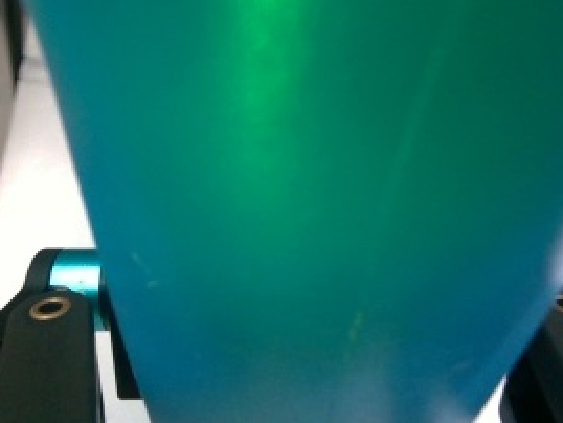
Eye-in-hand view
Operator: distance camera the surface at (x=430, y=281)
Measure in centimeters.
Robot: 5.2
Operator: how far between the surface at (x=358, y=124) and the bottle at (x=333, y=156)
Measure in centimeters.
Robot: 0.4
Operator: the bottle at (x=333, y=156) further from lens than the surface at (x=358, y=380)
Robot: Nope.
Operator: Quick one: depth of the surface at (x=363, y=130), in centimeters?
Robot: 4.0
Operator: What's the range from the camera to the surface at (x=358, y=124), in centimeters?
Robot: 4.0
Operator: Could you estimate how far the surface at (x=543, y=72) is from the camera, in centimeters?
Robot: 3.9
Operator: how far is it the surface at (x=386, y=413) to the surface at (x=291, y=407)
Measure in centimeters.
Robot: 1.4
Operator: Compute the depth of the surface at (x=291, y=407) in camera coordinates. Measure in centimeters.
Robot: 6.7
